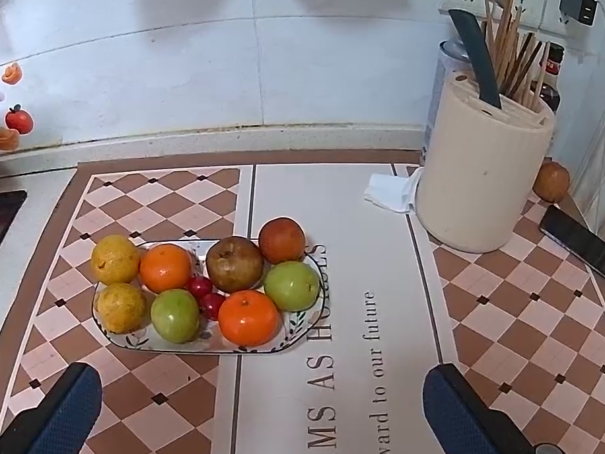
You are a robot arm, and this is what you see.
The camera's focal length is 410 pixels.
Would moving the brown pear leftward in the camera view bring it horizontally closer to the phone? no
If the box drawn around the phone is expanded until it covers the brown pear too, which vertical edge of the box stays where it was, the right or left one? right
